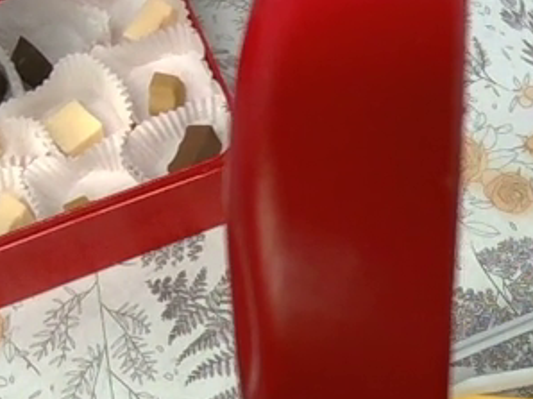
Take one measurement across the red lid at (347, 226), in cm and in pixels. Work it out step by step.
Actual size ≈ 1.7 cm
Endpoints: (230, 221), (455, 231)
Apparent size = √((455 − 230)² + (231 − 221)²) = 225 px
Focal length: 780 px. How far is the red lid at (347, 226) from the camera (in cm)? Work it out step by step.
Distance = focal length × actual size / apparent size = 780 × 1.7 / 225 = 5.9 cm
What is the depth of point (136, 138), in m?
0.442
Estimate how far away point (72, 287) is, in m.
0.430
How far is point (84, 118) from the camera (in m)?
0.451
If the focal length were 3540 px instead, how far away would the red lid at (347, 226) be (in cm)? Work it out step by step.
Distance = focal length × actual size / apparent size = 3540 × 1.7 / 225 = 26.7 cm
